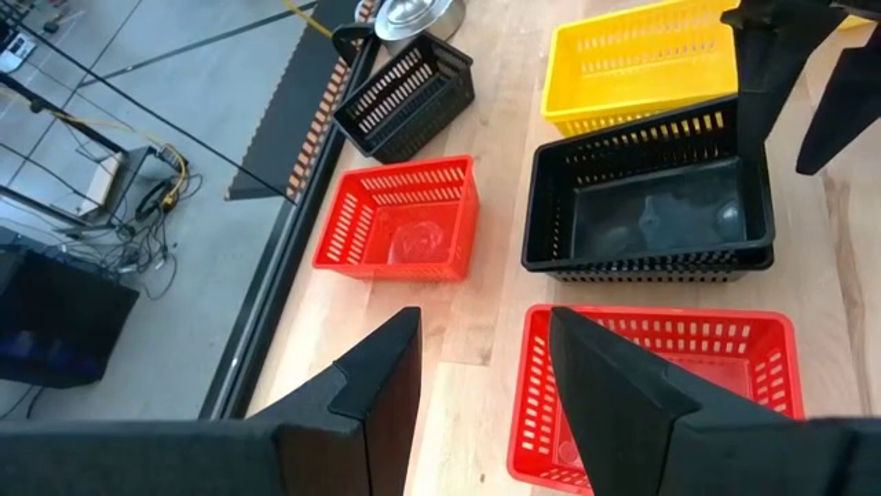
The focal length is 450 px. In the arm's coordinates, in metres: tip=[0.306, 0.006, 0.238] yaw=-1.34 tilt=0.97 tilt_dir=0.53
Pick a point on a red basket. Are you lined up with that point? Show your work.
Red basket: pixel (733, 345)
Spot straight below the gripper: (602, 458)
Offset right in the image ~ 0.093 m
Offset up in the image ~ 0.057 m
Image right, in the arm's axes = (cos(yaw), sin(yaw)) = (cos(-1.34), sin(-1.34)) = (0.229, -0.973)
Image up, in the arm's axes = (-sin(yaw), cos(yaw)) = (0.973, 0.229)
Move = offset right * image right + offset up * image up = 0.093 * (0.229, -0.973) + 0.057 * (0.973, 0.229) = (0.077, -0.077) m
Target = tip + move = (0.306, 0.006) + (0.077, -0.077) = (0.383, -0.071) m
Distance to move = sqrt(0.077**2 + (-0.077)**2) = 0.109 m
Lined up (within 0.02 m)? 0.109 >= 0.02, so no
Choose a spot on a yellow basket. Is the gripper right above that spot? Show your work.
Yellow basket: pixel (643, 61)
Spot straight below the gripper: (602, 458)
Offset right in the image ~ 0.101 m
Offset up in the image ~ 0.334 m
Image right, in the arm's axes = (cos(yaw), sin(yaw)) = (cos(-1.34), sin(-1.34)) = (0.229, -0.973)
Image up, in the arm's axes = (-sin(yaw), cos(yaw)) = (0.973, 0.229)
Move = offset right * image right + offset up * image up = 0.101 * (0.229, -0.973) + 0.334 * (0.973, 0.229) = (0.348, -0.022) m
Target = tip + move = (0.306, 0.006) + (0.348, -0.022) = (0.654, -0.016) m
Distance to move = sqrt(0.348**2 + (-0.022)**2) = 0.349 m
Lined up (within 0.02 m)? 0.349 >= 0.02, so no
